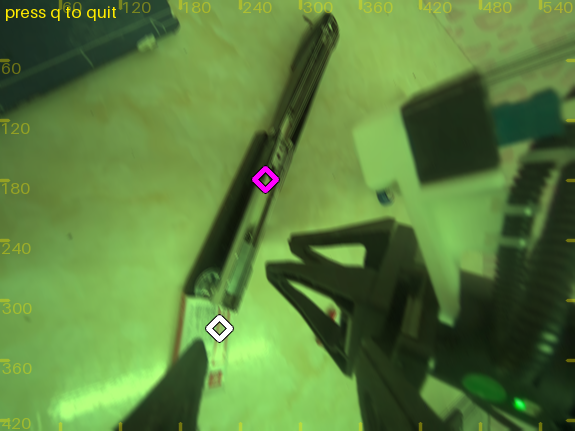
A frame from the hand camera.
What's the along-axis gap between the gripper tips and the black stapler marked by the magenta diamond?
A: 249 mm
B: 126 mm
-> B: 126 mm
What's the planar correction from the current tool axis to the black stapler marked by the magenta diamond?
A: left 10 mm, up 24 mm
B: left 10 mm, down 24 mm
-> A: left 10 mm, up 24 mm
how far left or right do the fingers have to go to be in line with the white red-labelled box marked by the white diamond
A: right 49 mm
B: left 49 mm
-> B: left 49 mm
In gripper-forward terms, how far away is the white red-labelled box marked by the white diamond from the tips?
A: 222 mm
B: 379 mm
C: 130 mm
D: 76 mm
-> D: 76 mm
